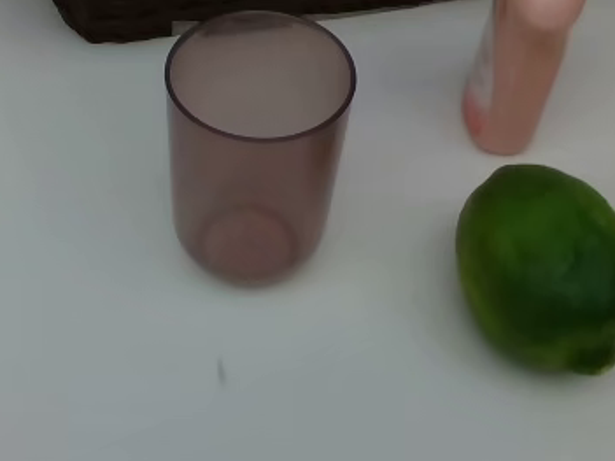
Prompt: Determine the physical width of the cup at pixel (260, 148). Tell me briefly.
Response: Around 67 mm, I'd say.

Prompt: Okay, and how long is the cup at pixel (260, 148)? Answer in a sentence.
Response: That's around 116 mm.

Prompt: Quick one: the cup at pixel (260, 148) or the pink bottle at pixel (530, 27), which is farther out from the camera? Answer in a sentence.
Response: I think the pink bottle.

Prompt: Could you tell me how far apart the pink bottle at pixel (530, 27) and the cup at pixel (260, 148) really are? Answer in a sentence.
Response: The distance is about 143 mm.

